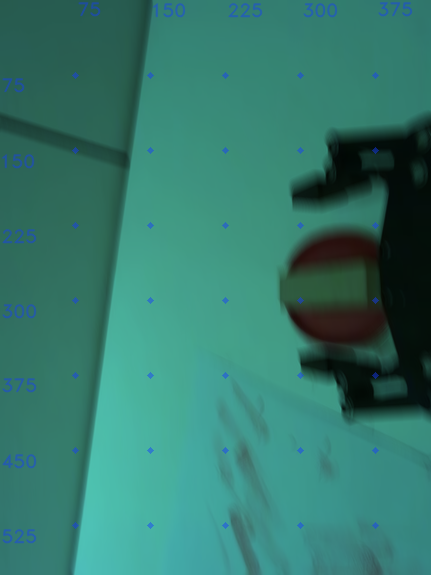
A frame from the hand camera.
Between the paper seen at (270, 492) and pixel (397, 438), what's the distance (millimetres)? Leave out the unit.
95
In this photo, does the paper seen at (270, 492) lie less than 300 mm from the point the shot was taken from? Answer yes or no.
yes
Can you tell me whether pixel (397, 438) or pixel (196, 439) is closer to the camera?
pixel (397, 438)
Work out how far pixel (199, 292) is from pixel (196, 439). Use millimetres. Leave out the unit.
116
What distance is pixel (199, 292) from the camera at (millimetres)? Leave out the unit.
277
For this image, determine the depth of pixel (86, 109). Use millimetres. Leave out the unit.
300
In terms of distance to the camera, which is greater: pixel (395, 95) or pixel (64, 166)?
pixel (64, 166)
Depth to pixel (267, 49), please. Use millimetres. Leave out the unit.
236
